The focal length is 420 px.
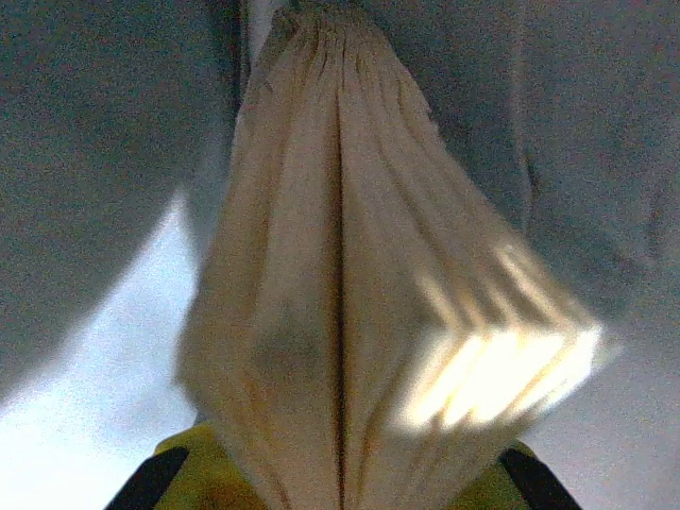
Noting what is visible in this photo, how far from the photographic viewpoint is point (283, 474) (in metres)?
0.06

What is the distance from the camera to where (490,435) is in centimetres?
6.7

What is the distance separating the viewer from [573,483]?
156 millimetres

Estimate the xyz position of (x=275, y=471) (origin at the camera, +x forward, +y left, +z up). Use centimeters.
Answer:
(5.9, 0.9, -3.1)

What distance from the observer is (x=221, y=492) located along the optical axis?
6.0cm

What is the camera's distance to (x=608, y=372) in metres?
0.14

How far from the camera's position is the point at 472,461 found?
0.06m

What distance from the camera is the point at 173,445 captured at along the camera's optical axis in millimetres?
65

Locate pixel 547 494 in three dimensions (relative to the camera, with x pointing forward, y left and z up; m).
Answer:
(0.054, -0.027, -0.031)

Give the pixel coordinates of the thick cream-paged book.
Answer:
[340,266]

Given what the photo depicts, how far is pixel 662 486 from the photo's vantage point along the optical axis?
13.1 cm
